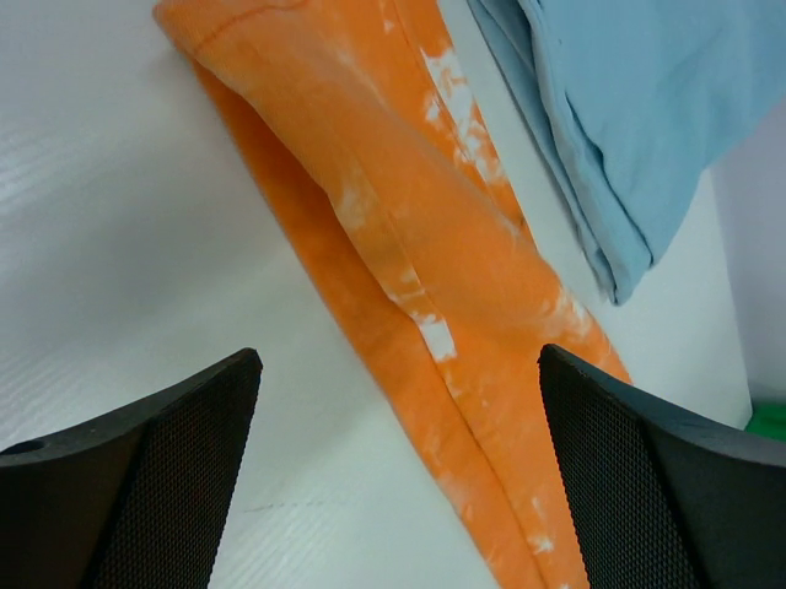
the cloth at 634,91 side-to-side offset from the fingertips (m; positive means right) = 0.176
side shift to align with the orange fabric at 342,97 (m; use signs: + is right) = -0.020
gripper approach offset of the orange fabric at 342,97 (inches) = 3.7
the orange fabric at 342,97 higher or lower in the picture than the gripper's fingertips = higher
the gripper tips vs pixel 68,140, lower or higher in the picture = lower
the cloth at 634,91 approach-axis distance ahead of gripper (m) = 0.261
